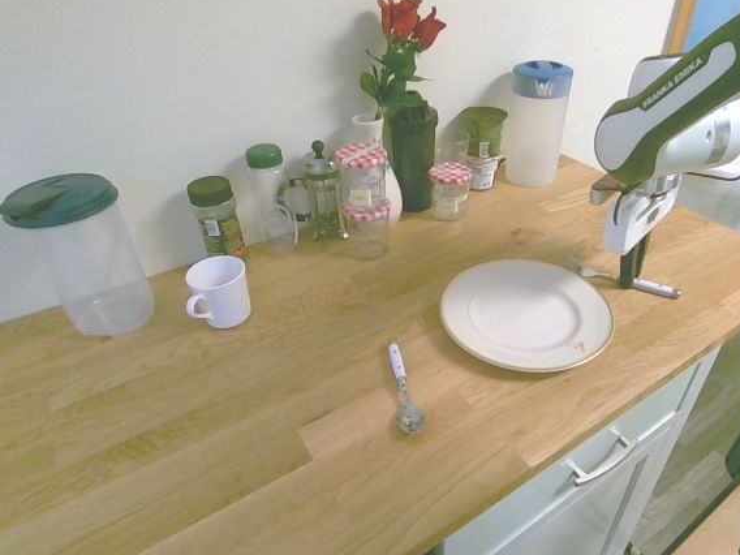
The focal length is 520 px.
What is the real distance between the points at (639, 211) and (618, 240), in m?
0.05
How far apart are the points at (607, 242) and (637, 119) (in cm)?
21.0
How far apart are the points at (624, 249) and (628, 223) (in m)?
0.04
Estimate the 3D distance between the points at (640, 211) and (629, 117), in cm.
19.6
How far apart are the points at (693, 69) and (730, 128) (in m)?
0.14
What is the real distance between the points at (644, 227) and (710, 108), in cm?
28.5
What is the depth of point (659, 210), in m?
0.80
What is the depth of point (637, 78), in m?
0.68
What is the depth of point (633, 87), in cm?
68.8
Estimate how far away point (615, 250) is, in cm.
73.9
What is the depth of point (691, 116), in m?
0.51
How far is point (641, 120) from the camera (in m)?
0.57
